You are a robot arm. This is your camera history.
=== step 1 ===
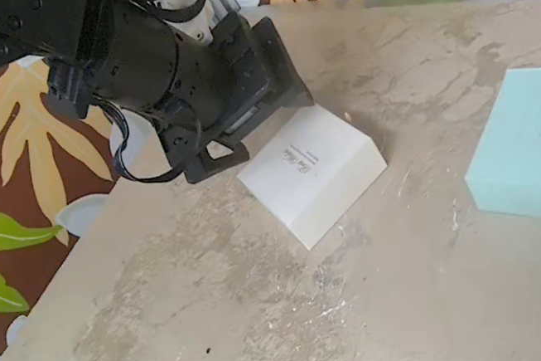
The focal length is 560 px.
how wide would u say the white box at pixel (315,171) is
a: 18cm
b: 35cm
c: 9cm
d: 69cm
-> c
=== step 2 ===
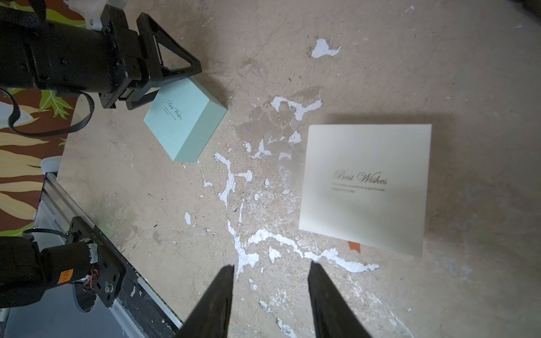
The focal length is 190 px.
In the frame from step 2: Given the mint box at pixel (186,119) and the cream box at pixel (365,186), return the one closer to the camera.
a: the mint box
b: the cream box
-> b
